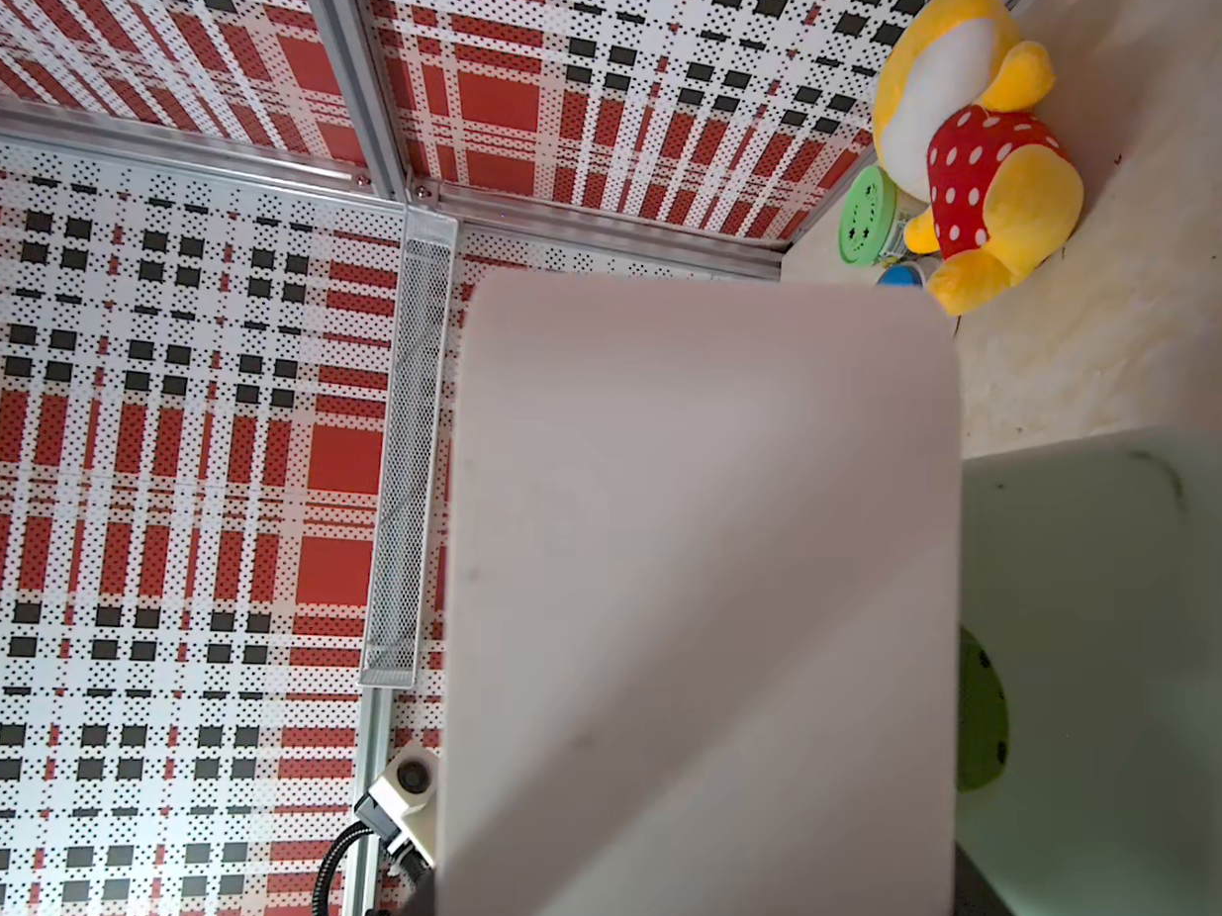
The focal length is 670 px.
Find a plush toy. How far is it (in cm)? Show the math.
Position in the image: (964, 148)
Endpoints: (927, 3), (1022, 279)
Apparent size = √((1022 − 927)² + (279 − 3)²) = 292 px
Actual size ≈ 16.4 cm
Depth = focal length × actual size ÷ apparent size = 670 × 16.4 ÷ 292 = 37.6 cm
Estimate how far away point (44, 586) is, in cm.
66.2
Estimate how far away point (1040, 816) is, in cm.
11.9
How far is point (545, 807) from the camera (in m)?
0.069
